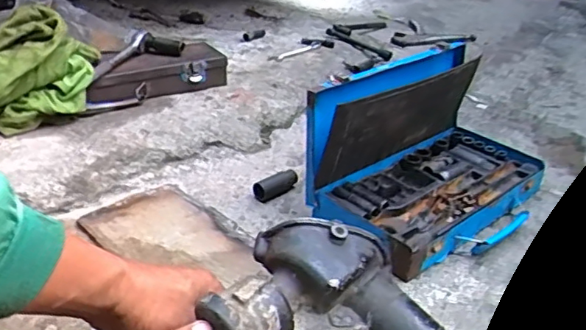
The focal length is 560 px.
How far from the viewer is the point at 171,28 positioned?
4.402 ft

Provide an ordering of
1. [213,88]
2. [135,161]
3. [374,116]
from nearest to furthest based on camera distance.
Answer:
[374,116] → [135,161] → [213,88]

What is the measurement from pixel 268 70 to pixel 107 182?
472 millimetres

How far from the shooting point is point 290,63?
113.6 centimetres

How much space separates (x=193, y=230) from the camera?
65.3 centimetres

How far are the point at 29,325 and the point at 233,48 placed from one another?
0.821 meters

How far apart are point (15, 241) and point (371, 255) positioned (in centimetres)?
26.3

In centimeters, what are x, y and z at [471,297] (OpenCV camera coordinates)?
(19.4, 14.3, 60.9)

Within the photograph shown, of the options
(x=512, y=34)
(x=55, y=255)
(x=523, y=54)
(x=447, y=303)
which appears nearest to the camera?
(x=55, y=255)

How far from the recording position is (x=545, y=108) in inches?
44.93

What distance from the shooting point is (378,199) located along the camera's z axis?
26.74 inches

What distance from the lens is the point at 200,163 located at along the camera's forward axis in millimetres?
802

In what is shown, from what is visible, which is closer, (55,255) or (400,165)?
(55,255)

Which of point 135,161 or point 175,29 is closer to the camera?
point 135,161

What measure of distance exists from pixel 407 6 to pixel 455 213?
138.0cm

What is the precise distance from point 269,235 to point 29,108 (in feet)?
1.587

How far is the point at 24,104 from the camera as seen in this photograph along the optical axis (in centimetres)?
77.7

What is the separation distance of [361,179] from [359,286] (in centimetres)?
31.1

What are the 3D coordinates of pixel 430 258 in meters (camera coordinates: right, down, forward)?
(0.154, 0.105, 0.627)

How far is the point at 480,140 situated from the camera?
0.858 m

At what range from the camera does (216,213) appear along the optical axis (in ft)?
2.265

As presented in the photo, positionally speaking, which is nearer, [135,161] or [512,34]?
[135,161]

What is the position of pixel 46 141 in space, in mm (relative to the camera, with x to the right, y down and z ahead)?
(-333, -32, 759)
